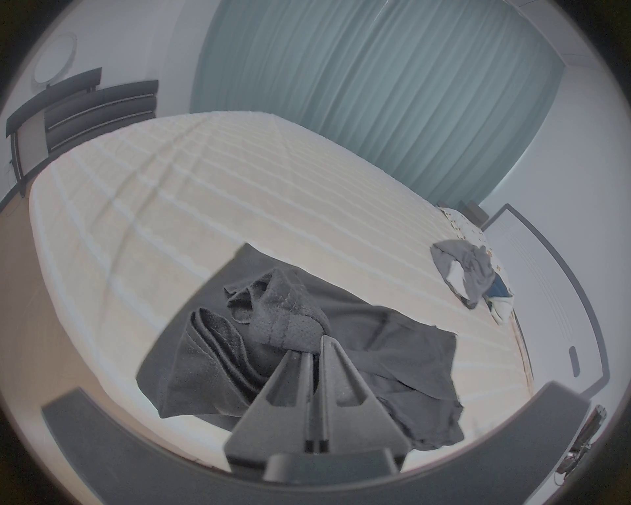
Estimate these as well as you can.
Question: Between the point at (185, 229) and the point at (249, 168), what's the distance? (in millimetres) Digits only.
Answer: 246

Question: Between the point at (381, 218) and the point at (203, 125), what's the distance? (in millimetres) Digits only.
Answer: 730

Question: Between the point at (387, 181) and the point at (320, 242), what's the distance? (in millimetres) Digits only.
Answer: 868

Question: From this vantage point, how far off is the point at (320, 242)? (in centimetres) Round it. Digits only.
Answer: 31

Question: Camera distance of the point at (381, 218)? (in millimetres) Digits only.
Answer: 505

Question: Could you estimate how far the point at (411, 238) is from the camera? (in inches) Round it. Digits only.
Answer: 20

